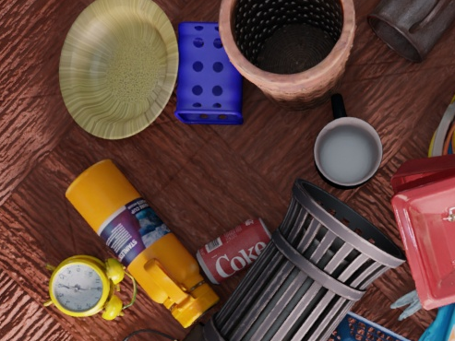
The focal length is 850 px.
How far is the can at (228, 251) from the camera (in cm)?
110.7
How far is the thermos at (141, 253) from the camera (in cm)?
108.8
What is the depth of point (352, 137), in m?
1.03
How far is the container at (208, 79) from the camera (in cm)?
108.1
